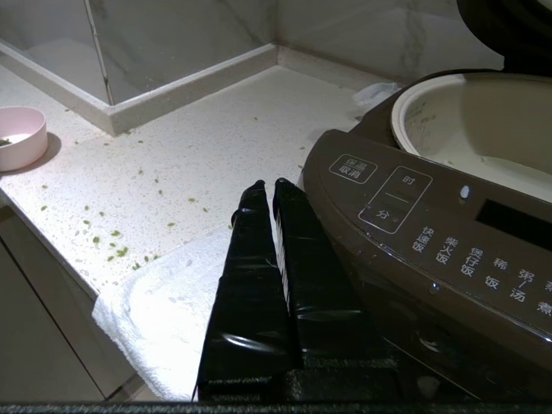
> For my depth test, please say which of point <432, 257> and point <7, 275> is the farther object.
A: point <432, 257> B: point <7, 275>
B
> Can you measure point <432, 257> to point <68, 20>?
A: 57.7 centimetres B: 30.0 centimetres
A
> Compute the depth of point <428, 361> in camera coordinates.
A: 16.5 centimetres B: 28.7 centimetres
A
> What's the length of the vector from point <428, 361> to point <526, 102>?
A: 57.5 centimetres B: 31.5 centimetres
B
